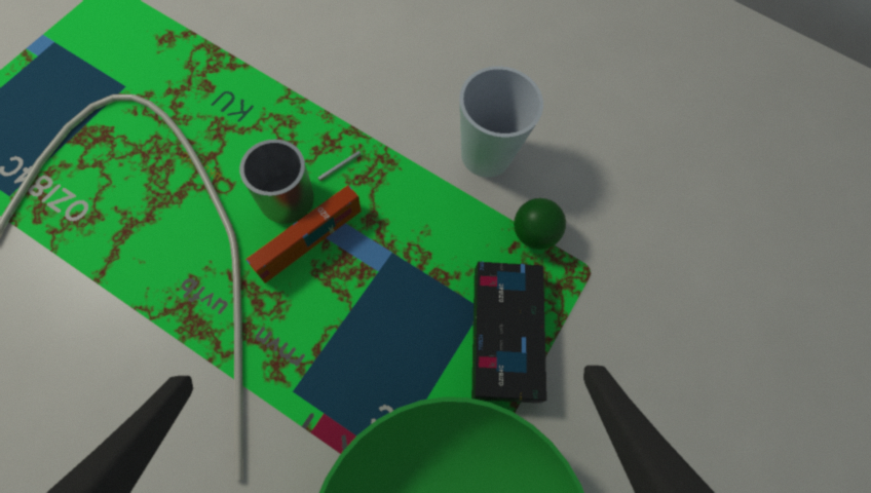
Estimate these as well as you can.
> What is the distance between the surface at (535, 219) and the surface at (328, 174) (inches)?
7.2
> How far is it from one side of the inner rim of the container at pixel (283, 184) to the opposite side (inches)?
1.7
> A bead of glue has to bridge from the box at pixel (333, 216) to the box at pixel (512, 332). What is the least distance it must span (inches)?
4.3
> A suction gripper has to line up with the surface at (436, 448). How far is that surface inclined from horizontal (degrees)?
31
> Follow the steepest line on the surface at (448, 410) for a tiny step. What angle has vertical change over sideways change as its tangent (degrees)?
67
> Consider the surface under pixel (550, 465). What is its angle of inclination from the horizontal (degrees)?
65
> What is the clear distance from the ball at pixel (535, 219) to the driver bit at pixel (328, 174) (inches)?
5.8
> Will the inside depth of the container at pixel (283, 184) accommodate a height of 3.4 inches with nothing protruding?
no
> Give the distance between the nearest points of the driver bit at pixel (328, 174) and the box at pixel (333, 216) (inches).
1.2
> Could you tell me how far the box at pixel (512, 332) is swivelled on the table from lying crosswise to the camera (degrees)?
87
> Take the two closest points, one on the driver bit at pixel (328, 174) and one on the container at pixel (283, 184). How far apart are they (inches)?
0.3
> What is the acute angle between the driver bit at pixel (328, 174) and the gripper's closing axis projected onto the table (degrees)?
38
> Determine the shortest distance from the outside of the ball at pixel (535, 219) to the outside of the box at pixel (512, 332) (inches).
0.6
